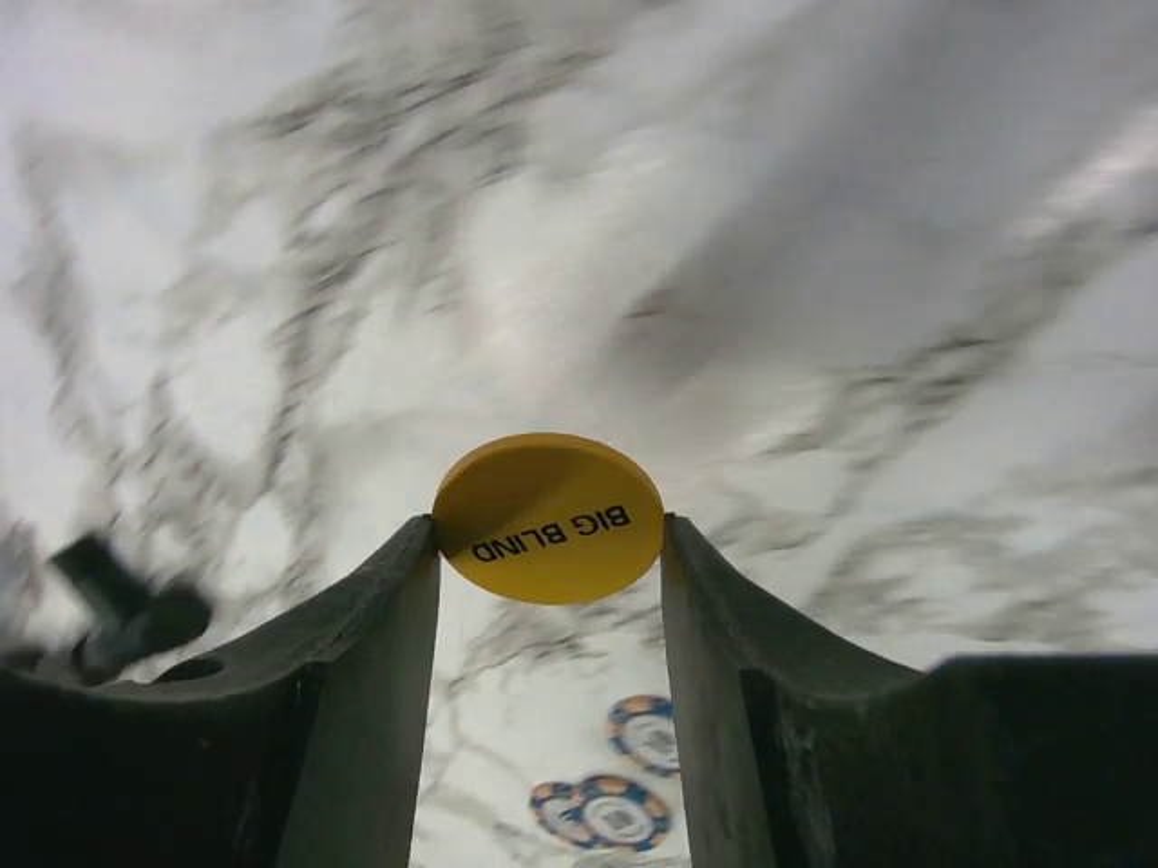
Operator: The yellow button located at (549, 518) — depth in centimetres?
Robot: 14.4 cm, roughly.
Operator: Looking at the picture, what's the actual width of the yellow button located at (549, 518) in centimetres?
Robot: I'd estimate 4.7 cm.
